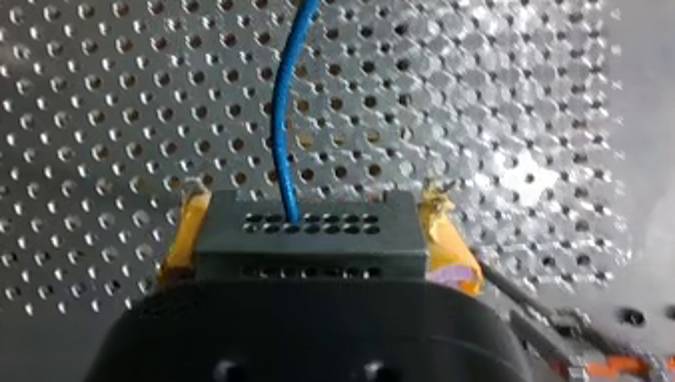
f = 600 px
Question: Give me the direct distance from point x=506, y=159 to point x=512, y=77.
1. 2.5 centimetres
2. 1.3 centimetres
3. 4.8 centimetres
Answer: 3

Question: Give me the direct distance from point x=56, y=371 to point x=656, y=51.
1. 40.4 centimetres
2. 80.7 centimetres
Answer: 1

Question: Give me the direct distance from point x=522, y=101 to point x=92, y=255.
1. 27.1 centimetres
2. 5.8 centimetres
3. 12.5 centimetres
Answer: 1

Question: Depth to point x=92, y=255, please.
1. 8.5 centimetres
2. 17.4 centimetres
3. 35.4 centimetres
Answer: 3

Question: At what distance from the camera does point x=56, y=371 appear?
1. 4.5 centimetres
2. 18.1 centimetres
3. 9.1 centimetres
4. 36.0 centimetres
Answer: 4

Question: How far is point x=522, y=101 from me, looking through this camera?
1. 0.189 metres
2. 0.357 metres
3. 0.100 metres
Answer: 2

